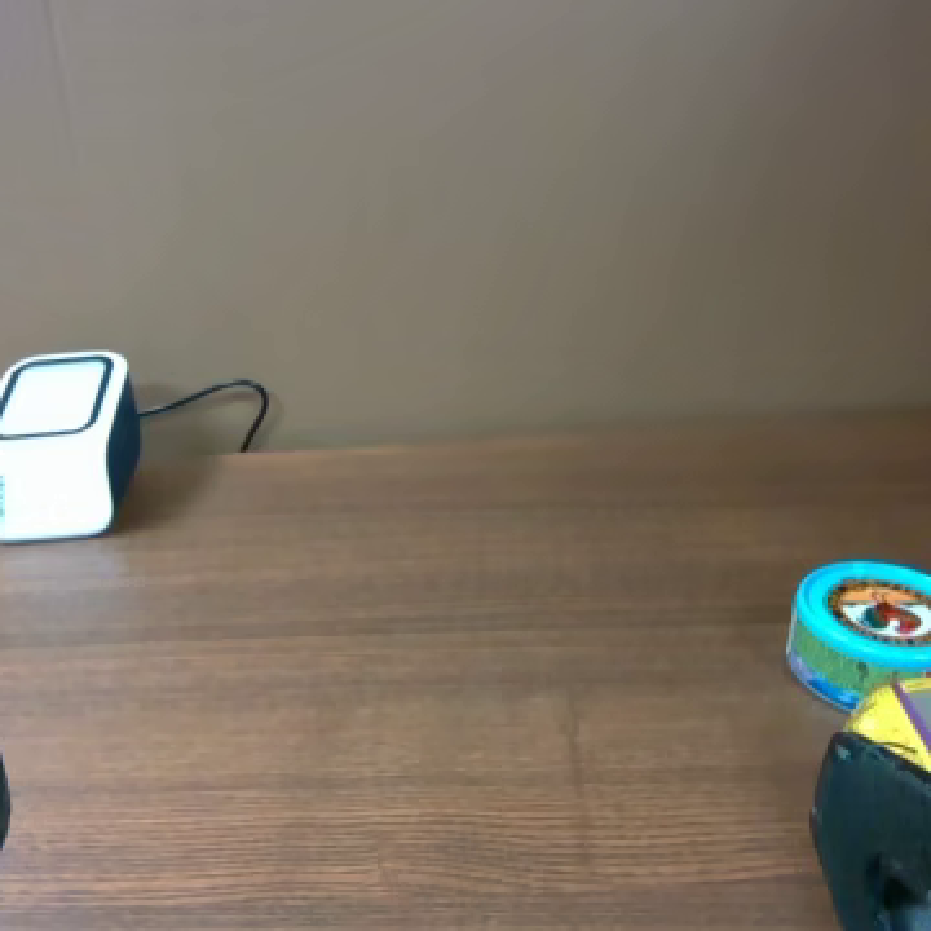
- how much to nudge the hand left or right for the teal-lidded can
- Right: 20 cm.
- The teal-lidded can — how far ahead of the fingertips along the approach axis?
- 22 cm.
